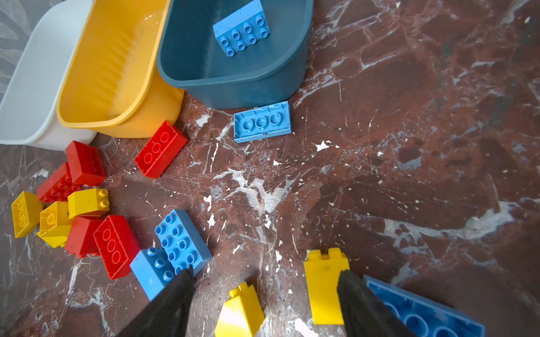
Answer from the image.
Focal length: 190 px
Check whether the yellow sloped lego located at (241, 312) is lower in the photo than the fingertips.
Yes.

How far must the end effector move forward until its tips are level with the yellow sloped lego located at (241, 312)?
Around 2.6 centimeters forward.

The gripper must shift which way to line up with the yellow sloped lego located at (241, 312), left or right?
left

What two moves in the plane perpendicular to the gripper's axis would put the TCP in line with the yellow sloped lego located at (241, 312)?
Move 1.6 centimeters left and 7.6 centimeters down.

